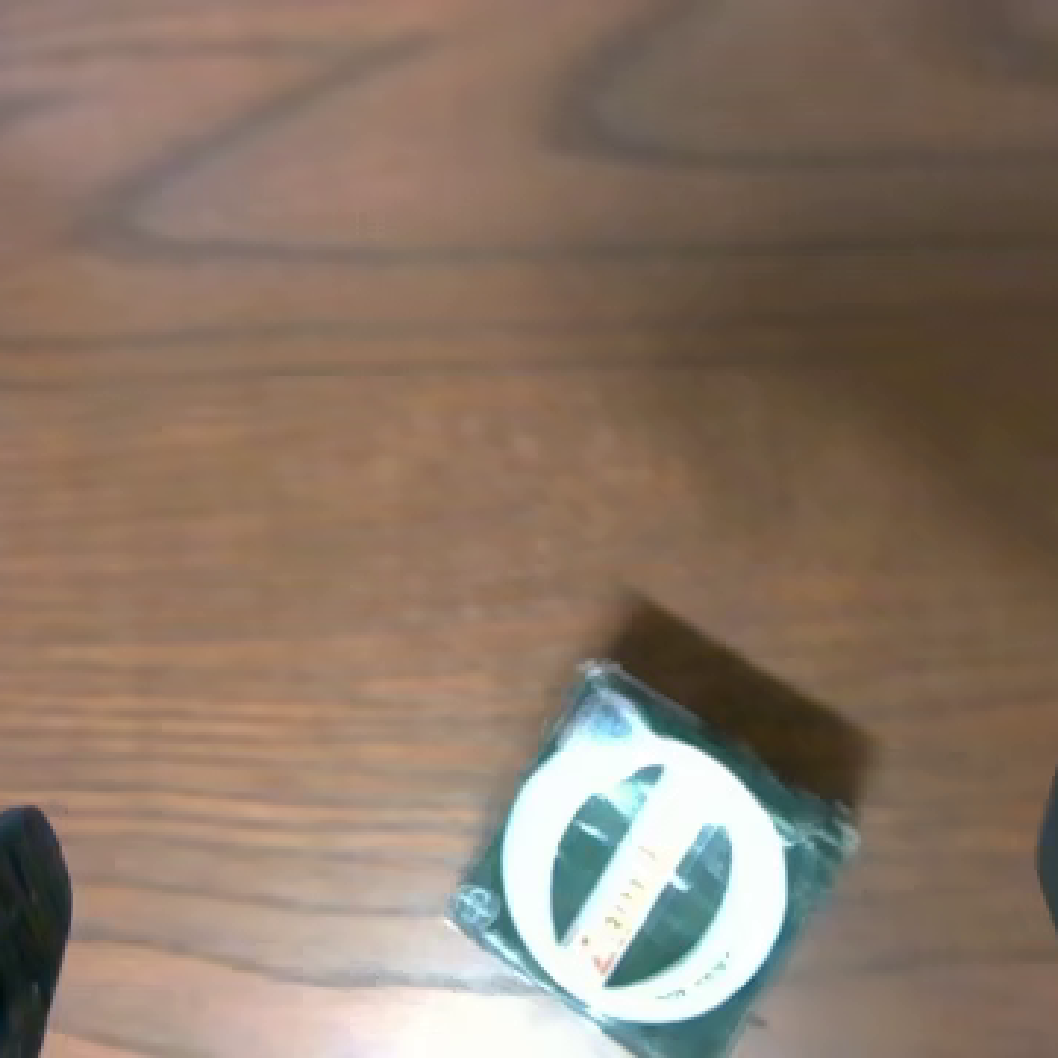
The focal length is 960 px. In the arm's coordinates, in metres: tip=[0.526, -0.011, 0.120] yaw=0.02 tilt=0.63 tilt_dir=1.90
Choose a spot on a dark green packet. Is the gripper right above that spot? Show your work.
Dark green packet: pixel (671, 924)
Going straight down, the gripper lands at: (639, 781)
Gap right in the picture ≈ 0.006 m
Gap up in the picture ≈ -0.028 m
Picture right, in the arm's axes = (cos(yaw), sin(yaw)) = (cos(0.02), sin(0.02)) = (1.000, 0.020)
Picture up, in the arm's axes = (-sin(yaw), cos(yaw)) = (-0.020, 1.000)
Move = gap right · picture right + gap up · picture up = 0.006 · (1.000, 0.020) + (-0.028) · (-0.020, 1.000) = (0.007, -0.028) m
Goal = tip + move = (0.526, -0.011) + (0.007, -0.028) = (0.533, -0.039) m
Distance to move = √(0.007² + (-0.028)²) = 0.029 m
Lined up (within 0.02 m)? 0.029 ≥ 0.02, so no
